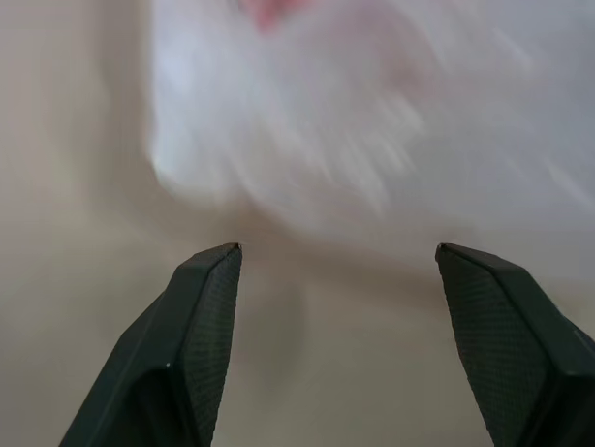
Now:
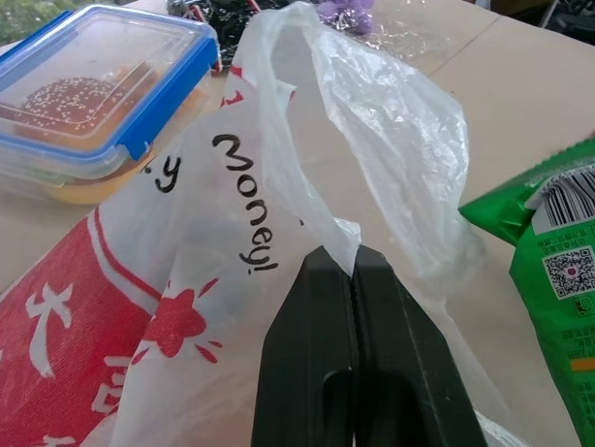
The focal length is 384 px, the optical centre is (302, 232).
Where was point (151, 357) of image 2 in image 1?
out of view
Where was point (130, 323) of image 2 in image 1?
out of view
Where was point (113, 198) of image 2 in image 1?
out of view
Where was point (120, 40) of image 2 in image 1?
out of view
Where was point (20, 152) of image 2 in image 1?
out of view
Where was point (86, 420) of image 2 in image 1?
out of view
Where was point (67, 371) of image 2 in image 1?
out of view
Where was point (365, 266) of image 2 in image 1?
on the gripper
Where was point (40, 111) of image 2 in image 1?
out of view
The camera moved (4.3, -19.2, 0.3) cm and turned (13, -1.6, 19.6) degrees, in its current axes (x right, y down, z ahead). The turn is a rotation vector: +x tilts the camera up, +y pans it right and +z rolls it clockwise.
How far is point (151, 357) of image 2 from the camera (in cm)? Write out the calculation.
Same point in image 1: out of view, so can't triangulate
Depth ≈ 10.6 cm
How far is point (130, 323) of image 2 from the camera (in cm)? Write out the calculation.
Same point in image 1: out of view, so can't triangulate
Depth ≈ 11.7 cm
